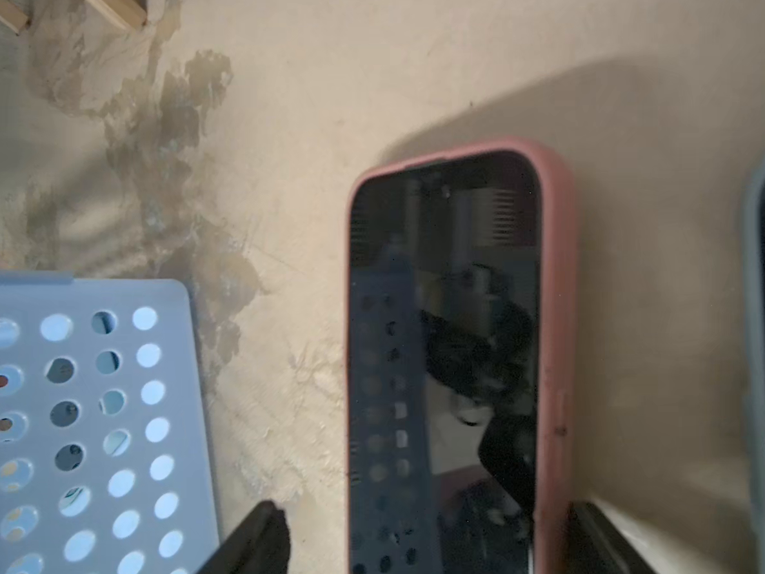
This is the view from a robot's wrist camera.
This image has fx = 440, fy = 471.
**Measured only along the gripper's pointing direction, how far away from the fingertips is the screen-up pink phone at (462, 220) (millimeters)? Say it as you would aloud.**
forty millimetres

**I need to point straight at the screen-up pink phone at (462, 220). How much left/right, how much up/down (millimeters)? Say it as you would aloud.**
right: nine millimetres and up: fifty-three millimetres

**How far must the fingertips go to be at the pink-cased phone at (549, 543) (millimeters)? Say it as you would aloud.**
twenty-seven millimetres

